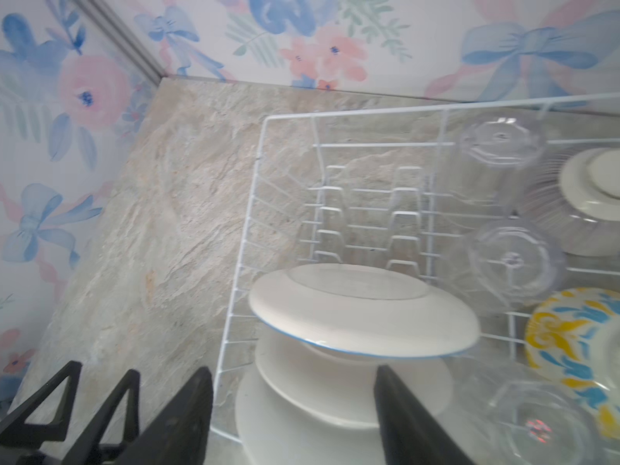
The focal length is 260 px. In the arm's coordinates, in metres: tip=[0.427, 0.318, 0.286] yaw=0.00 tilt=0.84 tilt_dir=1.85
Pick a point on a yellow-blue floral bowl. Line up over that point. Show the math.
Yellow-blue floral bowl: at (588, 326)
Going straight down, the gripper lands at: (351, 342)
Offset right in the image: about 0.212 m
Offset up in the image: about 0.016 m
Image right, in the arm's axes = (cos(yaw), sin(yaw)) = (cos(0.00), sin(0.00)) = (1.000, 0.000)
Image up, in the arm's axes = (-sin(yaw), cos(yaw)) = (0.000, 1.000)
Move = offset right * image right + offset up * image up = 0.212 * (1.000, 0.000) + 0.016 * (0.000, 1.000) = (0.212, 0.016) m
New position = tip + move = (0.427, 0.318) + (0.212, 0.016) = (0.639, 0.334) m
Length of the move = sqrt(0.212^2 + 0.016^2) = 0.213 m
Already lined up (within 0.02 m)? 0.213 >= 0.02, so no
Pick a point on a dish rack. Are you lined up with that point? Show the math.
Dish rack: at (345, 196)
Going straight down, the gripper lands at: (351, 342)
Offset right in the image: about 0.006 m, ignoring height (the point only appears left of the landing spot because of the viewpoint)
Offset up in the image: about 0.194 m
Image right, in the arm's axes = (cos(yaw), sin(yaw)) = (cos(0.00), sin(0.00)) = (1.000, 0.000)
Image up, in the arm's axes = (-sin(yaw), cos(yaw)) = (0.000, 1.000)
Move = offset right * image right + offset up * image up = 0.006 * (1.000, 0.000) + 0.194 * (0.000, 1.000) = (0.006, 0.194) m
New position = tip + move = (0.427, 0.318) + (0.006, 0.194) = (0.433, 0.512) m
Length of the move = sqrt(0.006^2 + 0.194^2) = 0.194 m
Lined up (within 0.02 m)? 0.194 >= 0.02, so no
